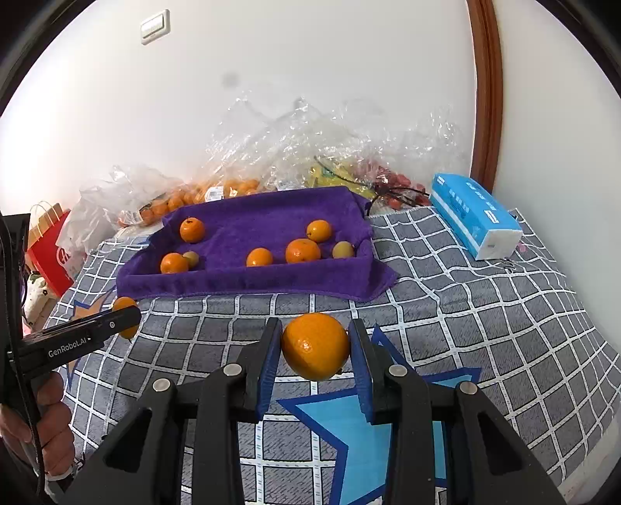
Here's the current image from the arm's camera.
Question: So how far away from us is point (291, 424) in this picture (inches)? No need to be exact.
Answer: About 6 in from the camera.

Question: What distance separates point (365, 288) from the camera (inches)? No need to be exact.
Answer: It's 10 in away.

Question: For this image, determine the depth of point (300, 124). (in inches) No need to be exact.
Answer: Looks like 17 in.

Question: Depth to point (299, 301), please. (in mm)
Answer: The camera is 258 mm from point (299, 301).

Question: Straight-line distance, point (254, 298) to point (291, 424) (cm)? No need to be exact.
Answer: That's roughly 15 cm.

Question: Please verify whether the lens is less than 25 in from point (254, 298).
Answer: yep

